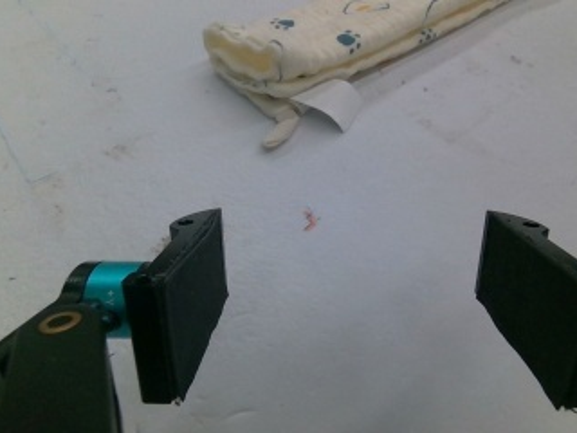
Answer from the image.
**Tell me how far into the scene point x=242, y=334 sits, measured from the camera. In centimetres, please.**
The camera is 14.5 centimetres from point x=242, y=334.

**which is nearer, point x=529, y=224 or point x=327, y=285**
Point x=529, y=224, I think.

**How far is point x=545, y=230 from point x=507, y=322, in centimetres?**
Close to 2.3 centimetres.

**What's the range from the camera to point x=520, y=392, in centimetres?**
12.8 centimetres from the camera.

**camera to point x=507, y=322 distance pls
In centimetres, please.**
It's 8.6 centimetres away.

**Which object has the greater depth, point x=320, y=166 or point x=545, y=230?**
Point x=320, y=166 is the farther one.

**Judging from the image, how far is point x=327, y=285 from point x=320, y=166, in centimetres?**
It's about 6.6 centimetres.

